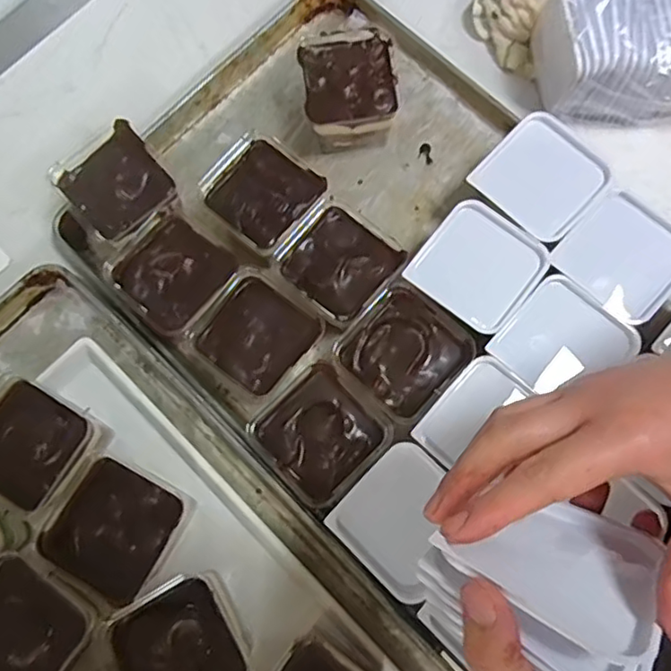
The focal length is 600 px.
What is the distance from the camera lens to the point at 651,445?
10.06 inches

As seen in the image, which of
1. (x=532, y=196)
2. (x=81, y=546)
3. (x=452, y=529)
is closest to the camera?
(x=452, y=529)

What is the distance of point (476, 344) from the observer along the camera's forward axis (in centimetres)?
50.0

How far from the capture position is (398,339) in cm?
50.7

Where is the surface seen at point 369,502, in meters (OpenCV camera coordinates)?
(0.026, 0.132, 0.475)

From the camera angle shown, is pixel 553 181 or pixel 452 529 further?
pixel 553 181

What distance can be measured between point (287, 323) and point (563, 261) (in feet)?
0.790

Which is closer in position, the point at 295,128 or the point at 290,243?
the point at 290,243

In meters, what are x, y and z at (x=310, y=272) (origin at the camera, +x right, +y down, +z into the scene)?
(-0.022, -0.056, 0.536)

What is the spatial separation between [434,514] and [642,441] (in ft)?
0.318

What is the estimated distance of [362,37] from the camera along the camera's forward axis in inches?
22.38

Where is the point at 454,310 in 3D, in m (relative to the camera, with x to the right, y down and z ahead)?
(0.100, -0.021, 0.506)

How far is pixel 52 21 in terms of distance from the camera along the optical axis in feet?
2.366

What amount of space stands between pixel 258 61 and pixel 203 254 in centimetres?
24.2

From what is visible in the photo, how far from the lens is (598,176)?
521 millimetres

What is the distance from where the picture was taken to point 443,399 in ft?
1.611

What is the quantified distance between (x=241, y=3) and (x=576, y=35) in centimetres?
35.6

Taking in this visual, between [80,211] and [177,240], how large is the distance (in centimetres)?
9.6

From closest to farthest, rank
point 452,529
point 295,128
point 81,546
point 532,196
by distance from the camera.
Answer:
point 452,529
point 81,546
point 532,196
point 295,128

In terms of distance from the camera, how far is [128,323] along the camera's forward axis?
55.6 centimetres

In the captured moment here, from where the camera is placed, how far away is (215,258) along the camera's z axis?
1.754ft

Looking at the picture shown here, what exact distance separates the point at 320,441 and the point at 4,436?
0.247 meters
